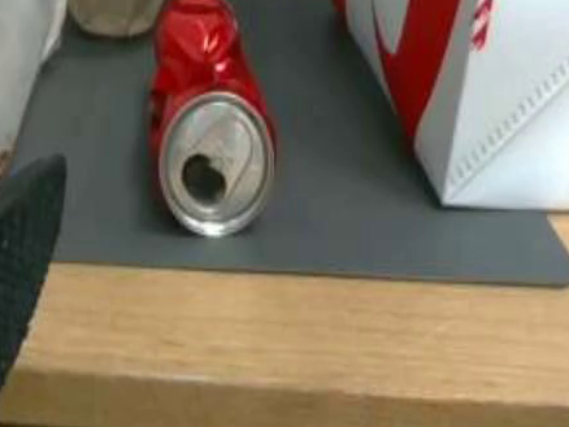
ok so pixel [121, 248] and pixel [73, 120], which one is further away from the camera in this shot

pixel [73, 120]

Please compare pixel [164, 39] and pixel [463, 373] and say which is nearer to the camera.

pixel [463, 373]

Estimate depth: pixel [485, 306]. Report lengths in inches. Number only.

11.1

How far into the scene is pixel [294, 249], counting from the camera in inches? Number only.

11.8

